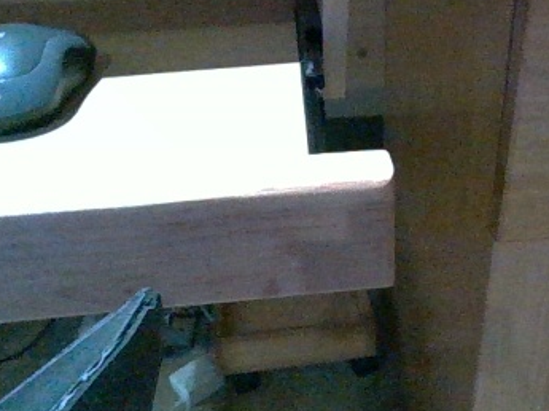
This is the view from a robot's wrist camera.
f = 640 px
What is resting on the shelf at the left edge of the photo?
A computer mouse
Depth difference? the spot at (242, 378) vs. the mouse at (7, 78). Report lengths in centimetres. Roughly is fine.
72 cm
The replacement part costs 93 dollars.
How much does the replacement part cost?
The replacement part costs 93 dollars.
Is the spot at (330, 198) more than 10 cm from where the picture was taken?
Yes
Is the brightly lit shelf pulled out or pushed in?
Pulled out
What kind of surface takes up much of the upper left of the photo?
It is a brightly lit wooden shelf or tray, like part of a desk.
